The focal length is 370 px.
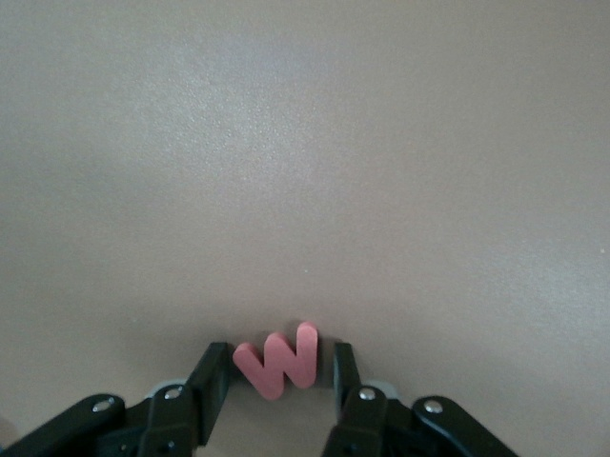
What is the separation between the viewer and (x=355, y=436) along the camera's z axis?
90mm

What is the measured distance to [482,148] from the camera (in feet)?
0.531

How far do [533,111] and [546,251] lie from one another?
0.205 feet

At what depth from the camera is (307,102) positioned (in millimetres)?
162

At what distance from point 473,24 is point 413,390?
0.164 m

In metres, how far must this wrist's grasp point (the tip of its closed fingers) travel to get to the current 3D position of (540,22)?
0.192

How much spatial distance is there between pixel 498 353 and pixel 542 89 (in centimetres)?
11.8

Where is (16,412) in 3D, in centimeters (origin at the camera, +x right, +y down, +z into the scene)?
(-12.4, 7.8, 15.6)

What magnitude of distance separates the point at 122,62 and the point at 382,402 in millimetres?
172

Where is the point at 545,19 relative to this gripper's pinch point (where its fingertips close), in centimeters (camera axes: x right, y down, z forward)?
(11.8, -15.4, 0.0)

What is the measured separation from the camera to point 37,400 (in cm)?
15.6

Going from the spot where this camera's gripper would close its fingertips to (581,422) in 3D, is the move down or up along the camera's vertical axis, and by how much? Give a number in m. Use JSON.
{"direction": "down", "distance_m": 0.023}

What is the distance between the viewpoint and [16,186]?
0.159 m

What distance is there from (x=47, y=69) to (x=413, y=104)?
162mm

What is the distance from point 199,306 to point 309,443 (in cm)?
7.5

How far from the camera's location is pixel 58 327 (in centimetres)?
15.7

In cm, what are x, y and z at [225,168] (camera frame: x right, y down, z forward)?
(-3.6, -2.7, 16.1)

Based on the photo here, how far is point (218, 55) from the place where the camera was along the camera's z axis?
0.162 m

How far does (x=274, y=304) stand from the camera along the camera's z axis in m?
0.159

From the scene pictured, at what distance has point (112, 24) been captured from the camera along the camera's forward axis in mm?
162

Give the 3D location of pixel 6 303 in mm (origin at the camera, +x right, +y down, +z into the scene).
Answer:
(-130, 32, 157)

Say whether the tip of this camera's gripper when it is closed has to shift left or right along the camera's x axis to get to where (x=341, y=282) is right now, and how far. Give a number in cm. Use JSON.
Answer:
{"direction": "right", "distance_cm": 2.6}
